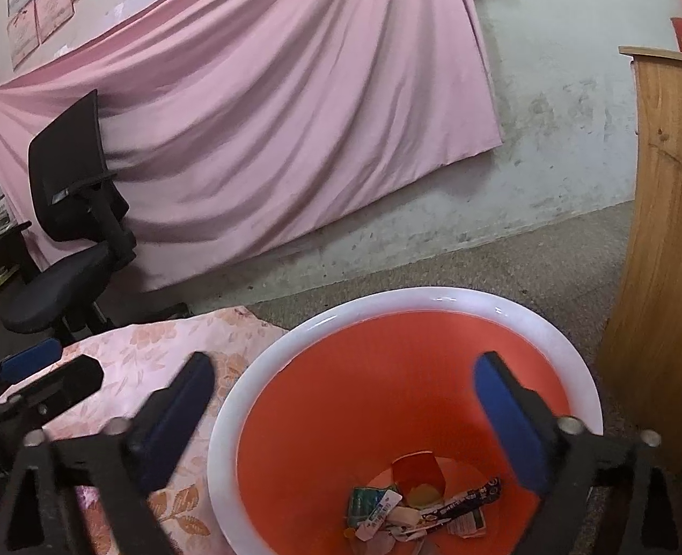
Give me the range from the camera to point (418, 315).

29.5cm

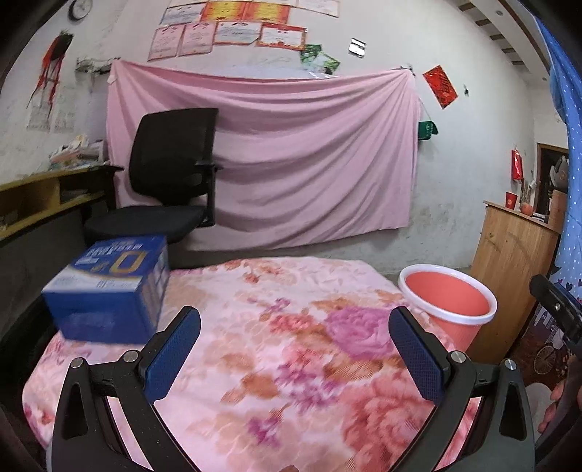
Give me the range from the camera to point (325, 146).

108.0cm

